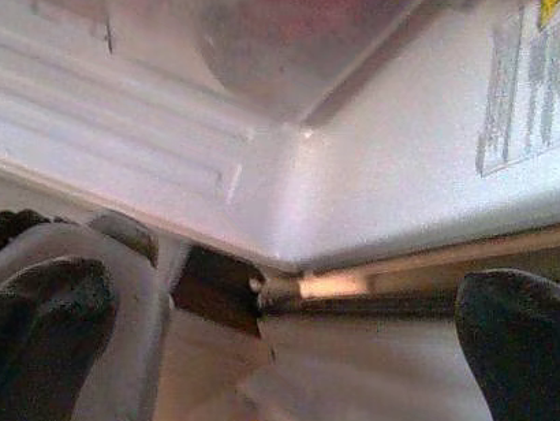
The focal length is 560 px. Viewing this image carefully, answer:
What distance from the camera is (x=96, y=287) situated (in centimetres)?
9.5

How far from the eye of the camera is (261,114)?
0.45 metres

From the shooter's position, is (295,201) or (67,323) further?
(295,201)

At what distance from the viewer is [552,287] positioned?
0.09m

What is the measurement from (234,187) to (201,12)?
13.2 centimetres

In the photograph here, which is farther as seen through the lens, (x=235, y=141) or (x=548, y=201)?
(x=235, y=141)

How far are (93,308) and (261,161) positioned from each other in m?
0.36

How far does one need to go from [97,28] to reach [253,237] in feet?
0.66

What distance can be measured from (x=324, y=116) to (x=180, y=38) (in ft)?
0.42

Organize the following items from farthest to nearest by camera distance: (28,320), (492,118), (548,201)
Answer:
(492,118) > (548,201) > (28,320)

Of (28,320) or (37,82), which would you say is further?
(37,82)

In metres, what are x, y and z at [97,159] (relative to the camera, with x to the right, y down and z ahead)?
(-0.144, -0.040, 0.427)

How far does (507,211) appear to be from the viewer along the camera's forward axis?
0.611 ft

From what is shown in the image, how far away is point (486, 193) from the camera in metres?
0.20

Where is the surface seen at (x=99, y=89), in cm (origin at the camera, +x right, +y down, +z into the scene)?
(-14.0, -9.3, 42.2)

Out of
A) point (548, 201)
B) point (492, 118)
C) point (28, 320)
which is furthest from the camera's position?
point (492, 118)

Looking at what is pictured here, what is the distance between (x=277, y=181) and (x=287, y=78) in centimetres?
8.0

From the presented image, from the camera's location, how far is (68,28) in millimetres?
417

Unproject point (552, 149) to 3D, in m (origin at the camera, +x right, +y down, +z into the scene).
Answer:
(0.080, -0.018, 0.173)

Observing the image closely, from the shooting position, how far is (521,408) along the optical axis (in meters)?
0.09

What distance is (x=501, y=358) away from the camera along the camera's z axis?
0.09 m

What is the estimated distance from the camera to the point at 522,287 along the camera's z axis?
0.305ft

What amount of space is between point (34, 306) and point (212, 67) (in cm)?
38.8
